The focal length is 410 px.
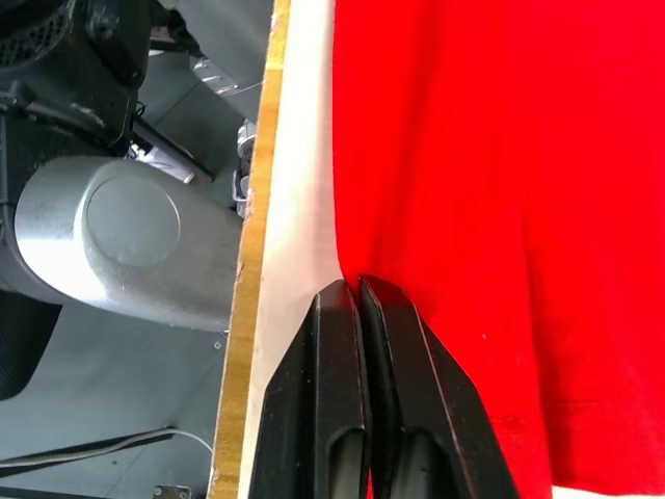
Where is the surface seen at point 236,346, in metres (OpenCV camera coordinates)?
(-0.023, 0.023, 0.094)

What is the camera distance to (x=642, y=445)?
84 mm

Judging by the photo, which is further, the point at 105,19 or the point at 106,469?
the point at 106,469

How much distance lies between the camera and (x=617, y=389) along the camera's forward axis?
89mm

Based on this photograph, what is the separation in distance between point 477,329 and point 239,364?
5.6 centimetres

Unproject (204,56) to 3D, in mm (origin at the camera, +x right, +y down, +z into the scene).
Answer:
(-119, -176, 370)

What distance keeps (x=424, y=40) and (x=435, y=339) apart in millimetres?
94

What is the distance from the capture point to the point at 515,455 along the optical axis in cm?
8.6

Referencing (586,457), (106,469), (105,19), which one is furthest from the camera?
(106,469)

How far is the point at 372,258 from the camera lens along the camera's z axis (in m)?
0.101

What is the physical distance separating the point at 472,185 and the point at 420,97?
31mm

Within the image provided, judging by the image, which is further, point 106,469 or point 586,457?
point 106,469

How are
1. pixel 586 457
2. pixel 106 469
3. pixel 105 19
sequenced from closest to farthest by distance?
pixel 586 457 < pixel 105 19 < pixel 106 469

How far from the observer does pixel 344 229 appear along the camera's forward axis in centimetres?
10.3

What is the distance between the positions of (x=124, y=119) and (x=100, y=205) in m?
0.069

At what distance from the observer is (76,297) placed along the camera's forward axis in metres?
0.226

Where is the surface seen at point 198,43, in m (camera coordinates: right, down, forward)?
(-0.116, -0.176, 0.346)

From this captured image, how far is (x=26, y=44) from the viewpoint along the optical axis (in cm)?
18.9

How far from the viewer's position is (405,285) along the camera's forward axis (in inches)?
3.90

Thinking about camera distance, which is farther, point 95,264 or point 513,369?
point 95,264

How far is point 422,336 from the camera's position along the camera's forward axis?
7.0 centimetres

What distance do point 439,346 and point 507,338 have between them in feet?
0.116
